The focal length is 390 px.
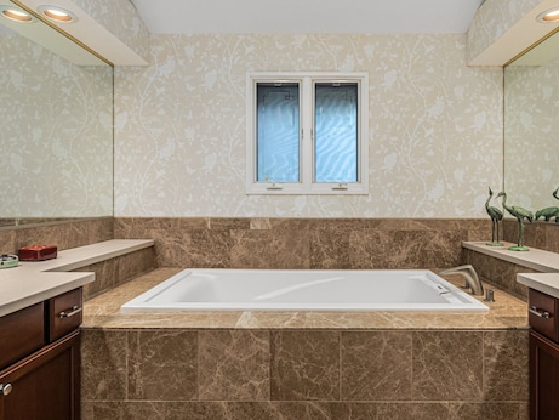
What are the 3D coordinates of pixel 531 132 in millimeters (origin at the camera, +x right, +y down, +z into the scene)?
(1721, -524, 2568)

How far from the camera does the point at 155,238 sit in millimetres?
3040

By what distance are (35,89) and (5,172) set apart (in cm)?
58

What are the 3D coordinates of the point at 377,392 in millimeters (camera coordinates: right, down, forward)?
(426, 790, 1652)

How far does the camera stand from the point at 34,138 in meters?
2.40

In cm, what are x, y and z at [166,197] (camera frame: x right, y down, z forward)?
(-84, -9, 304)

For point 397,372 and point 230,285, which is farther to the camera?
point 230,285

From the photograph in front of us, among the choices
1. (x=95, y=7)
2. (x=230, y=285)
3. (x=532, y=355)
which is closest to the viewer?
(x=532, y=355)

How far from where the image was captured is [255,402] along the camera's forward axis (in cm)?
169

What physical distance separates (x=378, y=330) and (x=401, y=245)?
52.4 inches

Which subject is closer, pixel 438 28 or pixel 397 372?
pixel 397 372

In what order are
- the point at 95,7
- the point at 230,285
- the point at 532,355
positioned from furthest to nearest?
the point at 230,285 → the point at 95,7 → the point at 532,355

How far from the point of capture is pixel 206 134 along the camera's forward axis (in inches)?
118

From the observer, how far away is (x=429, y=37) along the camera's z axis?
2.84 meters

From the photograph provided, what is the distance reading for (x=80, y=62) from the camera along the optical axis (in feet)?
9.14

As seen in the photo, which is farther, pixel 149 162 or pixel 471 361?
pixel 149 162

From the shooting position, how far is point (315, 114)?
3.00m

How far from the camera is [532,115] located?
256 cm

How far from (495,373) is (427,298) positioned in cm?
73

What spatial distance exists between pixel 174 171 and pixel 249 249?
81 cm

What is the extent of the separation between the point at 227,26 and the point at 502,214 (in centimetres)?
237

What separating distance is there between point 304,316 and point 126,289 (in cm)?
120

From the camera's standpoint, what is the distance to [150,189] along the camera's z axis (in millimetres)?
3045
